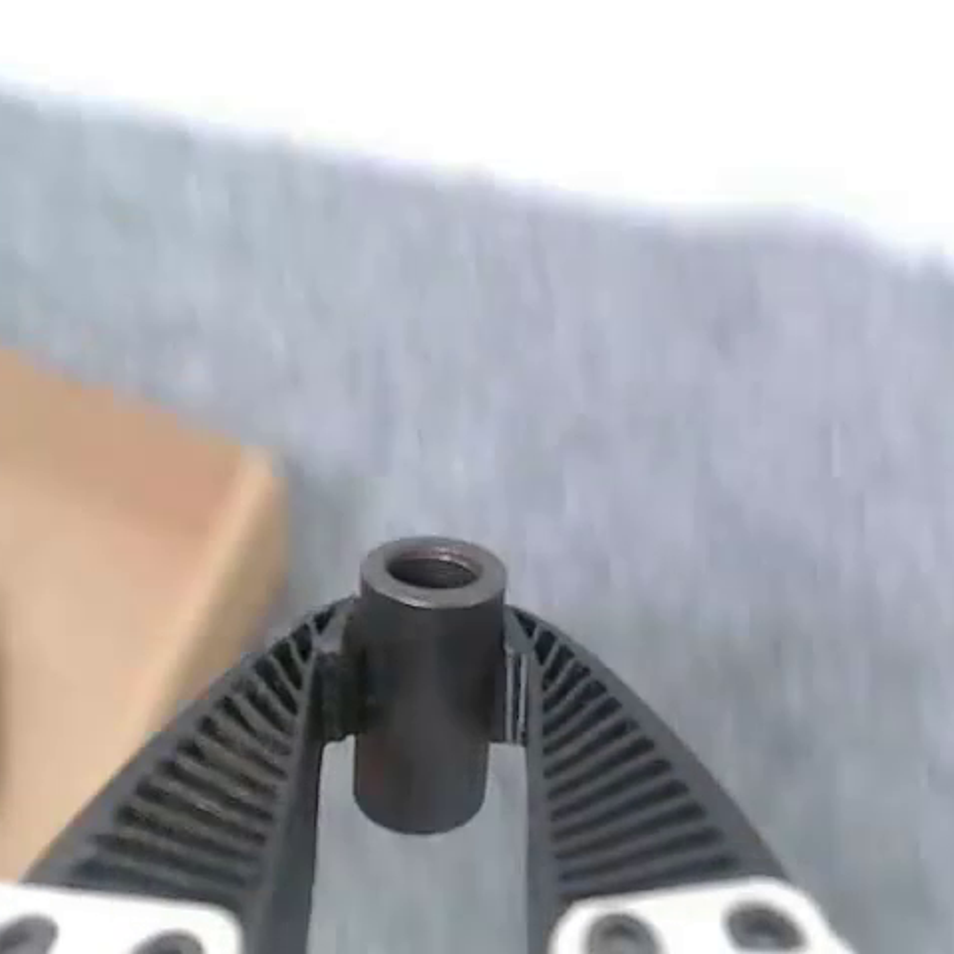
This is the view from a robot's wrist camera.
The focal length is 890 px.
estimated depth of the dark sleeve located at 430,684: 10.8 cm
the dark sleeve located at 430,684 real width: 2.0 cm
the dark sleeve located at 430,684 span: 3.8 cm
